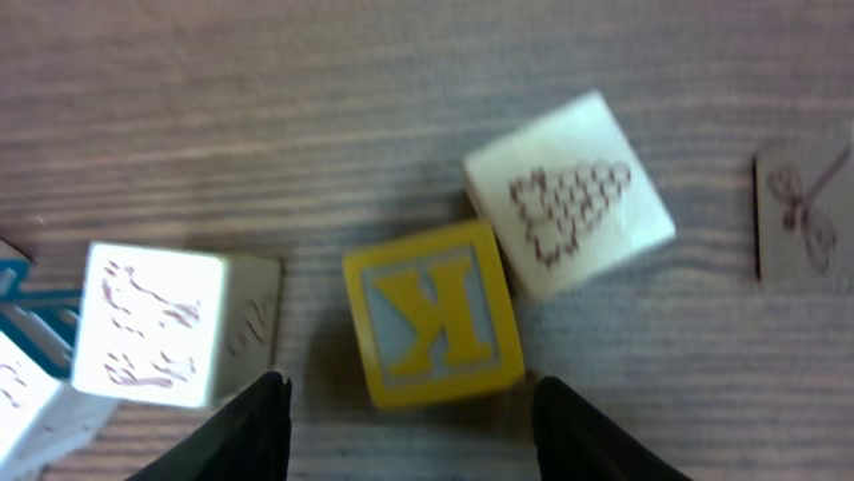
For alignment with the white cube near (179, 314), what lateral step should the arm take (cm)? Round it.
Roughly 5 centimeters to the left.
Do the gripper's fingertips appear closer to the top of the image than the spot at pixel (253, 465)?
Yes.
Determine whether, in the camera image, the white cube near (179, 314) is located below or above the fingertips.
The white cube near (179, 314) appears above the fingertips in the camera image.
